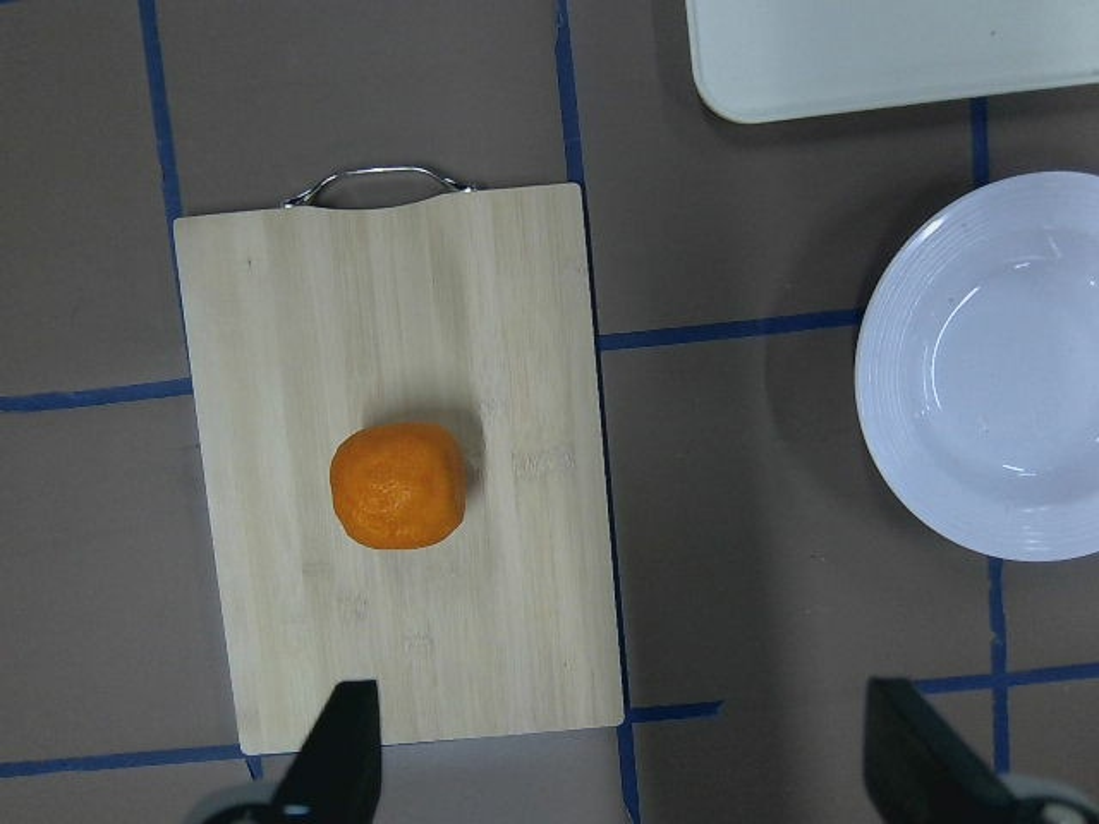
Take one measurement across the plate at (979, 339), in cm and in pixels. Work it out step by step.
Actual size ≈ 20.4 cm
Edges: (977, 191), (977, 550)
Size in the image = 550 − 191 = 359 px
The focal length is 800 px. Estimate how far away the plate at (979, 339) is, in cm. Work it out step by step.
Distance = focal length × actual size / size in the image = 800 × 20.4 / 359 = 45.5 cm
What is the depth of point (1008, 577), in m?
0.50
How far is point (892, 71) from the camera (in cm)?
46.5
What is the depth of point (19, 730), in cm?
51.7
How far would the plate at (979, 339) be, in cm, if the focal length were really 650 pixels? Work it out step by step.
Distance = focal length × actual size / size in the image = 650 × 20.4 / 359 = 36.9 cm
